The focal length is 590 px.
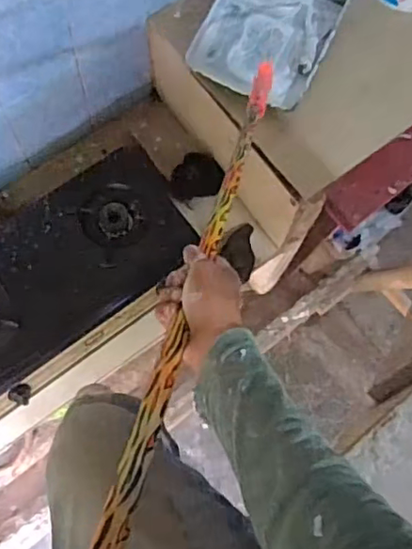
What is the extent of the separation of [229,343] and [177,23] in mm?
1107

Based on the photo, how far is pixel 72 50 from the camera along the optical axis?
1283 millimetres

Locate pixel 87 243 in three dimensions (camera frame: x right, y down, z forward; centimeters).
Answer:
(-28.8, -7.7, 141.5)

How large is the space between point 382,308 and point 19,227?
1.249 meters

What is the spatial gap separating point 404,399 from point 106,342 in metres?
0.893

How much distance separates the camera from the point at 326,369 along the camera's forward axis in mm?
2074

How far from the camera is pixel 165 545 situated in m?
0.471

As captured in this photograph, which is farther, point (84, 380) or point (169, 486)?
point (84, 380)

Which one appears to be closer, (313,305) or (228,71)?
(228,71)

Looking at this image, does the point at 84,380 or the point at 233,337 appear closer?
the point at 233,337

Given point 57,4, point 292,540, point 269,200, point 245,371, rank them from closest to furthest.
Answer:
point 292,540 < point 245,371 < point 57,4 < point 269,200

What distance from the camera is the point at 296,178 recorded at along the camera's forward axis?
1.310 meters

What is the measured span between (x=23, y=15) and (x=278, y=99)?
552 mm

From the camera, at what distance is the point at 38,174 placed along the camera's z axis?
1.542 m

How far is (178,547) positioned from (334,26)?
3.860ft

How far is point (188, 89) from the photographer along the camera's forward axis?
1373 millimetres

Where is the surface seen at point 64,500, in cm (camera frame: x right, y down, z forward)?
(-12.1, 19.4, 49.8)

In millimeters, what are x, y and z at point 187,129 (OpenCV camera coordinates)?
(-49, -385, 1546)

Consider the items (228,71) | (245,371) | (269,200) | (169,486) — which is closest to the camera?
(245,371)

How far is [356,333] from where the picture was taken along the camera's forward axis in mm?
2066

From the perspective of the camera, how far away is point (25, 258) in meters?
1.378

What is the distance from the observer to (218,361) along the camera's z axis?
48.7cm

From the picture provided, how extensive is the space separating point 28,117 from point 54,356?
0.567m
